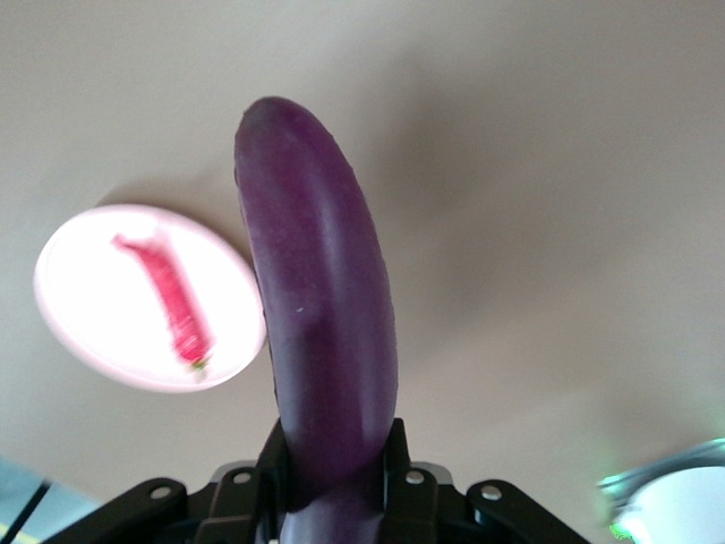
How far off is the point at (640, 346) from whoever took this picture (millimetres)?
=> around 434 mm
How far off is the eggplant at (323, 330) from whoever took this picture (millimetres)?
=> around 117 mm
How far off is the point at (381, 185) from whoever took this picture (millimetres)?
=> around 352 mm
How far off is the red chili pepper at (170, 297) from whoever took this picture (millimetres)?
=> around 408 mm
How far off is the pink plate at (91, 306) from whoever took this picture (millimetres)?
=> around 417 mm
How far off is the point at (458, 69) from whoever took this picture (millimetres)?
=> around 304 mm
